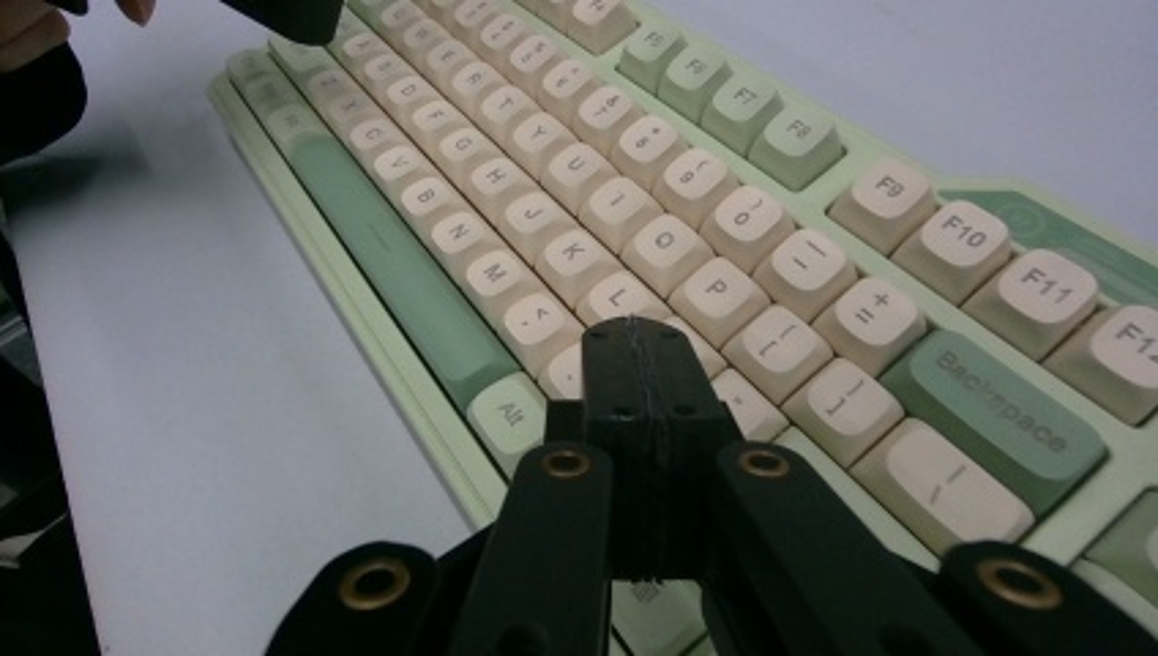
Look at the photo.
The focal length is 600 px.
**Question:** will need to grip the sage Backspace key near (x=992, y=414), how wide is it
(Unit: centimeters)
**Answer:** 1.8 cm

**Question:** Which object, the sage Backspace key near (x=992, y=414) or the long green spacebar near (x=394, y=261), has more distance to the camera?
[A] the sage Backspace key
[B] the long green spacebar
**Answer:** B

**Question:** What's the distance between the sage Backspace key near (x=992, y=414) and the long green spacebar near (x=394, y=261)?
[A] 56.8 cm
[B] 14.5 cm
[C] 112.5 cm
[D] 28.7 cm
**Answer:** B

